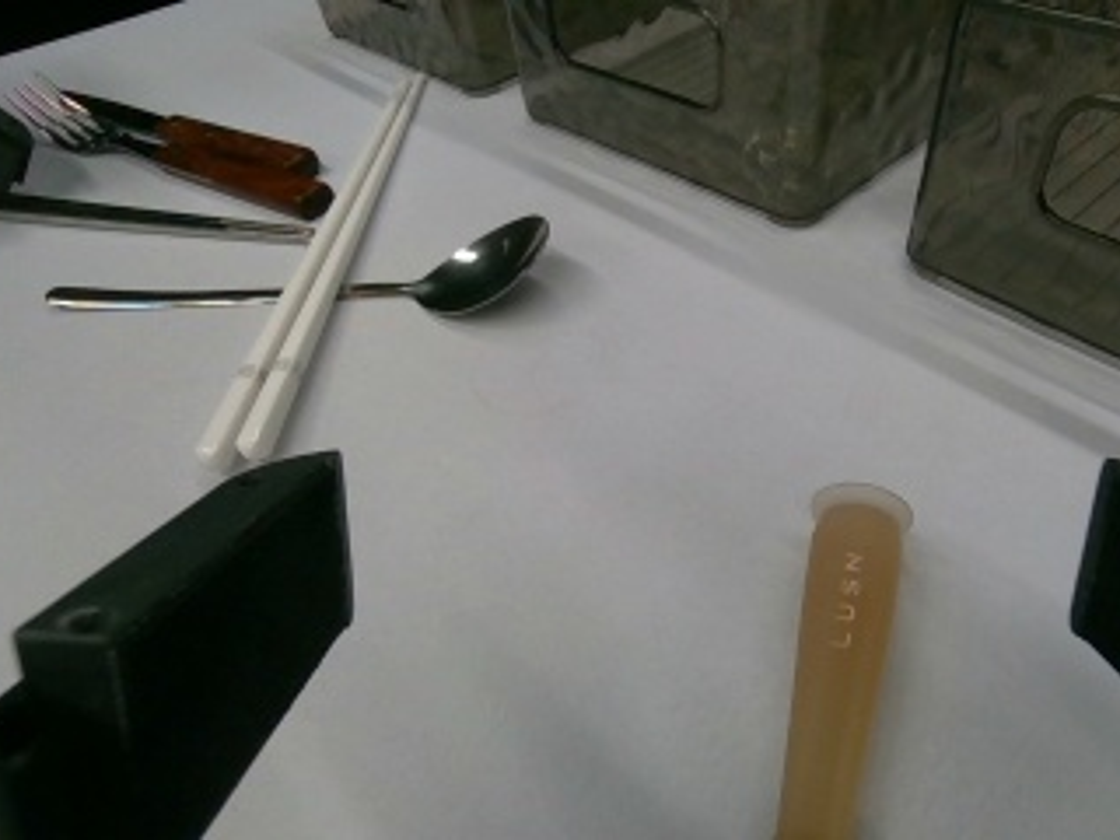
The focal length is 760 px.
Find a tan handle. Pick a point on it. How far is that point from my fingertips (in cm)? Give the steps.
Where the fingertips would meet: pixel (692, 464), depth ≈ 11.2 cm
Tan handle: pixel (862, 516), depth ≈ 15.4 cm
Ahead = object depth - fingertip depth = 15.4 - 11.2 = 4.2 cm
Right of the fingertips ≈ 3.8 cm
Down from the fingertips ≈ 1.3 cm
Distance = √(ahead² + right² + down²) = √(4.2² + 3.8² + 1.3²) = 5.8 cm
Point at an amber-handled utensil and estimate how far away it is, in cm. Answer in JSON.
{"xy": [292, 194], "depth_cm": 28.5}
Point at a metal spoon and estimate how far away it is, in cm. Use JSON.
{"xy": [477, 274], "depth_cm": 23.0}
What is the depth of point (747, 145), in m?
0.242
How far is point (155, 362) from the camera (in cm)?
23.8
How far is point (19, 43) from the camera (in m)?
0.492
